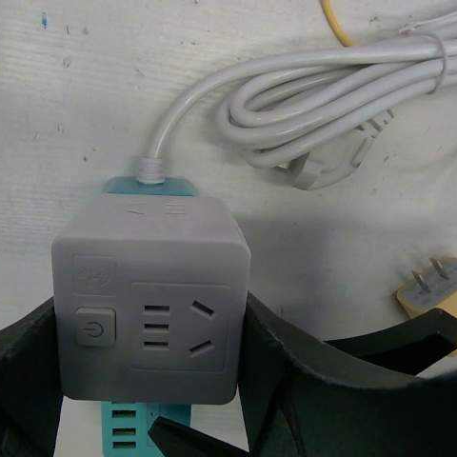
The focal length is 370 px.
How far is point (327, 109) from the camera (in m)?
0.157
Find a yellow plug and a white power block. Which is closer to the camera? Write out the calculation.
Yellow plug: pixel (443, 286), depth ≈ 21.4 cm
White power block: pixel (151, 270), depth ≈ 10.8 cm
Compare the depths: 10.8 < 21.4
Closer to the camera: white power block
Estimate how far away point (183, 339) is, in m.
0.114
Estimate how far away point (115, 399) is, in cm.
12.0
